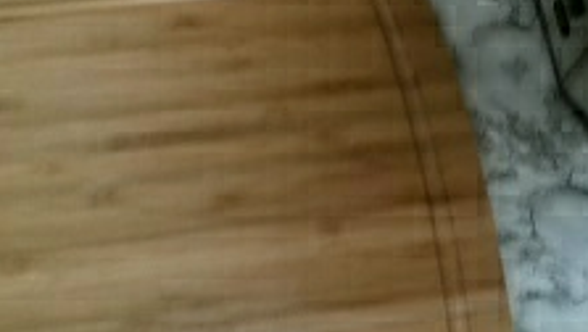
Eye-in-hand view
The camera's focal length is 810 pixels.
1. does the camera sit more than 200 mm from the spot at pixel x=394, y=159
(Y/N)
Y
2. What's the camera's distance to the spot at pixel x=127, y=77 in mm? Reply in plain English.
350 mm from the camera.
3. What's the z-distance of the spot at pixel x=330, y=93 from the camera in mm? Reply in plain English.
About 347 mm.
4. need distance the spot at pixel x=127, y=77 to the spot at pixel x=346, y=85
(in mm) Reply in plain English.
About 92 mm, straight-line.
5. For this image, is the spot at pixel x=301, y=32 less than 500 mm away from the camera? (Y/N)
Y
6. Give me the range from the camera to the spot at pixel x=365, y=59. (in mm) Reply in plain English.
352 mm, roughly.
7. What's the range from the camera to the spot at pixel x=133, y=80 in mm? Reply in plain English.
The camera is 350 mm from the spot at pixel x=133, y=80.
